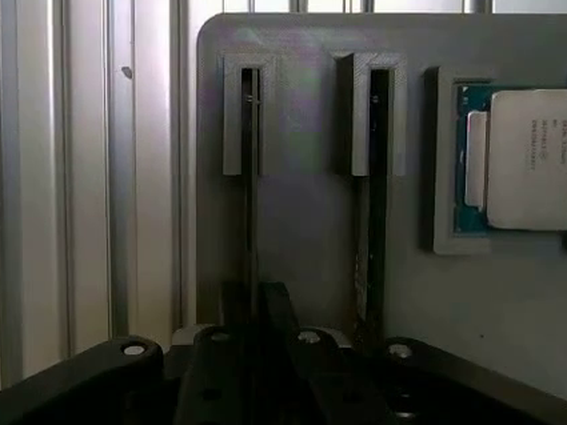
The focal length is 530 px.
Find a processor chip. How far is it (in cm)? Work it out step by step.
Location: (551, 155)
Endpoints: (549, 230), (553, 89)
Apparent size = sqrt((553 - 549)^2 + (230 - 89)^2) = 141 px
Physical size: about 4.2 cm
Depth = focal length * physical size / apparent size = 530 * 4.2 / 141 = 15.8 cm
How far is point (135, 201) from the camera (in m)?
0.181
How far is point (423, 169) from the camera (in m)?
0.168
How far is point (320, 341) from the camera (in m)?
0.107
